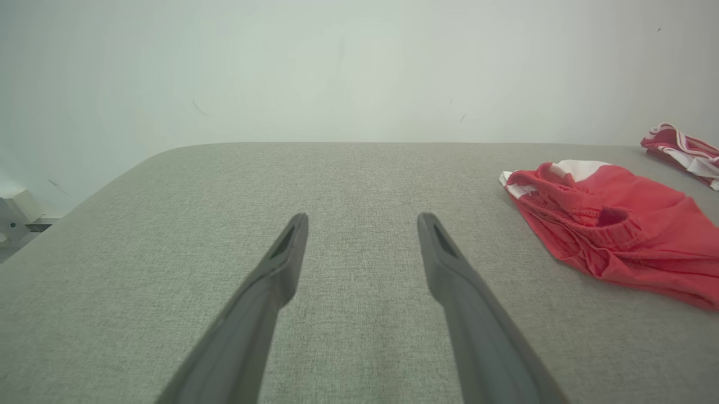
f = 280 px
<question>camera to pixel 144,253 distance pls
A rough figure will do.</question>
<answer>10 in</answer>
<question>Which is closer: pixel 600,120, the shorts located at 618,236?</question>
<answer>the shorts located at 618,236</answer>
